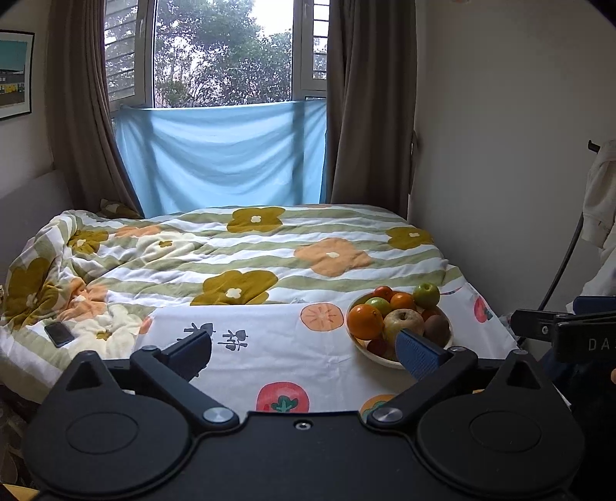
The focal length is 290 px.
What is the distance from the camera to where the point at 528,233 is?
788mm

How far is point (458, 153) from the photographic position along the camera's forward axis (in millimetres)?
1124

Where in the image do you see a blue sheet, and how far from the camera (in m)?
(221,154), 1.590 m

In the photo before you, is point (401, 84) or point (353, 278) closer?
point (353, 278)

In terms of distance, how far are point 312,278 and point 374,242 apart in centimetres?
38.9

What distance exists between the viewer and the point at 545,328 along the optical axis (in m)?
0.134

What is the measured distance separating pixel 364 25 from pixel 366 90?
41.3 centimetres

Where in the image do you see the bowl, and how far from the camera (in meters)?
(372,355), 0.420 meters

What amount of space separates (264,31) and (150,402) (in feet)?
6.121

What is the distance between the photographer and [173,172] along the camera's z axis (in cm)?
158.1

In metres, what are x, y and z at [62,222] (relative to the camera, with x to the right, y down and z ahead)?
(-0.997, -0.185, 0.867)

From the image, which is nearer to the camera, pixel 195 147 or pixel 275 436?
pixel 275 436

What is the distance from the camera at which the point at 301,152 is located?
167.1 cm

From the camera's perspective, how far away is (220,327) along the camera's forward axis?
1.685 ft

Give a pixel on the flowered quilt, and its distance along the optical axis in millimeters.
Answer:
(246,247), 1158 millimeters

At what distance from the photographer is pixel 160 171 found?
1562mm

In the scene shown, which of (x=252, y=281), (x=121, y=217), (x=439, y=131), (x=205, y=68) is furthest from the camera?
(x=121, y=217)

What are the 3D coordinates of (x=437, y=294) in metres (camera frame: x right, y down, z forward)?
(0.252, 0.051, 0.496)

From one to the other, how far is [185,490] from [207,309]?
551 mm

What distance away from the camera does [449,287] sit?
0.898m

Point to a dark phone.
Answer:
[59,333]
